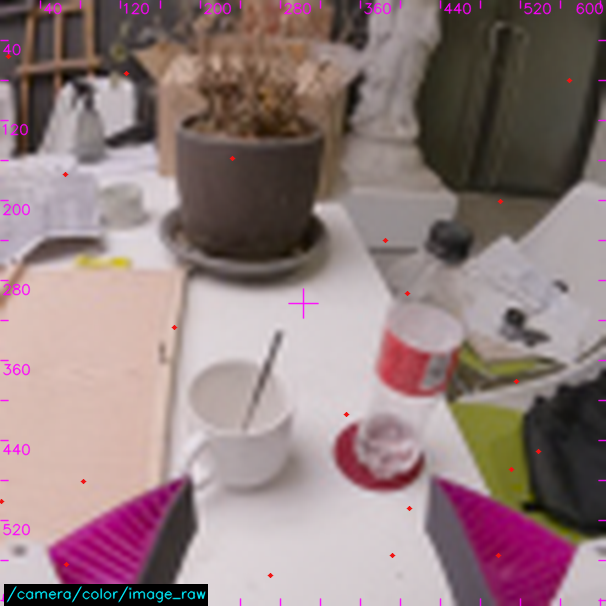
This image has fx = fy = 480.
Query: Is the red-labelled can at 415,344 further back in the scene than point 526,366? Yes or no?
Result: no
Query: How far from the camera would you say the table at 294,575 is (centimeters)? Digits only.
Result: 33.9
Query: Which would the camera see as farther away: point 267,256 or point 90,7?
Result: point 90,7
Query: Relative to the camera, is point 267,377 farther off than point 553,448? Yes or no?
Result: no
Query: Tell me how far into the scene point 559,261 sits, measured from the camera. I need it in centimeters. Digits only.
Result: 128.5
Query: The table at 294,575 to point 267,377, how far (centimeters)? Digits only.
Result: 17.3
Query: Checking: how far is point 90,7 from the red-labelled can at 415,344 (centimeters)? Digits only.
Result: 258.2
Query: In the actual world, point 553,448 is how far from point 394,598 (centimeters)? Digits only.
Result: 59.4
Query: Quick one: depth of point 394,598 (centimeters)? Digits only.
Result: 32.7
